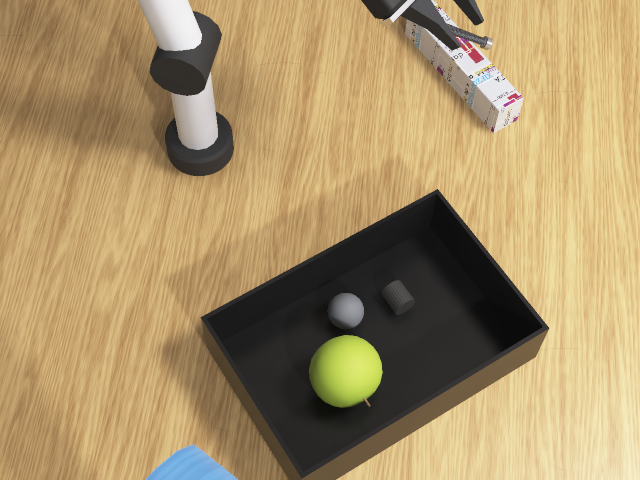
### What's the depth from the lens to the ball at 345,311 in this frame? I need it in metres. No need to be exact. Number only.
1.12

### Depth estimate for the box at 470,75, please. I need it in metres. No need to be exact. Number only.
1.28

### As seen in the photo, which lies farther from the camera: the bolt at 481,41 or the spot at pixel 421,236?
spot at pixel 421,236

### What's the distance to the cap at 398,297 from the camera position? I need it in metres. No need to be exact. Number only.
1.15

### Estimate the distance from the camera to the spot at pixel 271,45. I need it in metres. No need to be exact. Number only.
1.36

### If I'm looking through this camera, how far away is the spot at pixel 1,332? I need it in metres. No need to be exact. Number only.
1.15

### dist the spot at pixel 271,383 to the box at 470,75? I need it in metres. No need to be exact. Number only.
0.45

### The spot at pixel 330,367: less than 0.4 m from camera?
no

